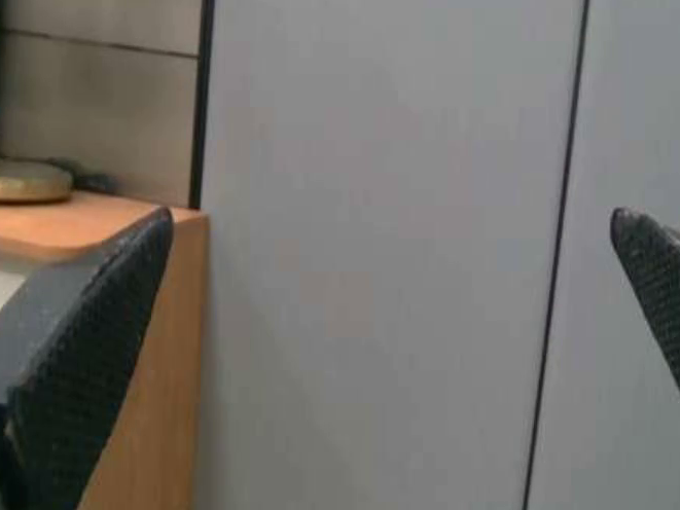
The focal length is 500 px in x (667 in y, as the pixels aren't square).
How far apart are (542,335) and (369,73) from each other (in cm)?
36.2

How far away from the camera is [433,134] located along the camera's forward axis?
26.76 inches

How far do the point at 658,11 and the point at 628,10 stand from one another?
0.115 ft

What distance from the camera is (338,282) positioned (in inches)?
29.37

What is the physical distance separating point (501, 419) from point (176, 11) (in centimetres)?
65.2

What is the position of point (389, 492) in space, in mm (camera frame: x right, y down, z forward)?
(76, 272, 783)

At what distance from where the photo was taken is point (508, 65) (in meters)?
0.64

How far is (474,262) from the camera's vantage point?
0.70 metres

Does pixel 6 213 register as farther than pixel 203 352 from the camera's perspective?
No

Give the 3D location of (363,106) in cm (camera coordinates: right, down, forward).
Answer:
(3.3, -15.7, 69.6)

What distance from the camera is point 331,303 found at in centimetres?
75.5

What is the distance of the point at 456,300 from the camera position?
2.332ft

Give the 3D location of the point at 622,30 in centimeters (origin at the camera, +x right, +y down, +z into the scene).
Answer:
(35.4, -21.1, 60.5)

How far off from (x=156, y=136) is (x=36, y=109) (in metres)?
0.22

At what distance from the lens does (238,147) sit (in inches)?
29.47

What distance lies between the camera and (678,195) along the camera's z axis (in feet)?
2.04

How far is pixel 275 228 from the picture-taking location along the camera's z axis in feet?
2.48

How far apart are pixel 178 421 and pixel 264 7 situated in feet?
1.57

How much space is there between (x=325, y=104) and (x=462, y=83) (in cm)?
19.1
